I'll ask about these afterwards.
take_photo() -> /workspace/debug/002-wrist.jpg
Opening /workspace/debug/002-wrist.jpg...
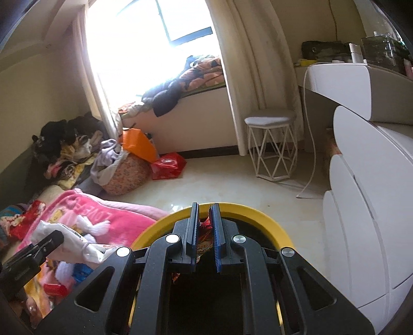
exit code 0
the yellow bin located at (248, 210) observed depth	25.1 centimeters
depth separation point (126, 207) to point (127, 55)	140.9 centimeters
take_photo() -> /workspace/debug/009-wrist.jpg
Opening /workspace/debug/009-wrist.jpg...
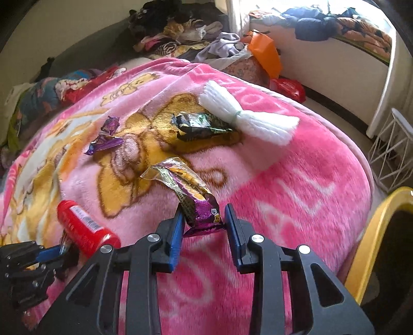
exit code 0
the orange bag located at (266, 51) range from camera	95.5 centimeters
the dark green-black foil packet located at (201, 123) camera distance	19.1 centimeters
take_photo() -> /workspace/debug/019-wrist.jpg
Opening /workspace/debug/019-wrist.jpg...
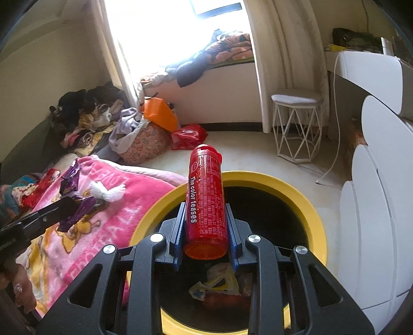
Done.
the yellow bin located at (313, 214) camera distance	16.6 centimeters
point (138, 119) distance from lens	144.2 centimeters
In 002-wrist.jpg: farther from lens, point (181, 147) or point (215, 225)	Point (181, 147)
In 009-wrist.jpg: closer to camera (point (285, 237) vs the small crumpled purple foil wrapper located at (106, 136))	Point (285, 237)
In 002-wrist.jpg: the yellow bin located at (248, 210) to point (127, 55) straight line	277.8 centimeters
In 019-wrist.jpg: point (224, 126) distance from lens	156.4 centimeters
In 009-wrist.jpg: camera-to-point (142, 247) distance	7.0 centimeters
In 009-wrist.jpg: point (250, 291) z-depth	8.7 centimeters
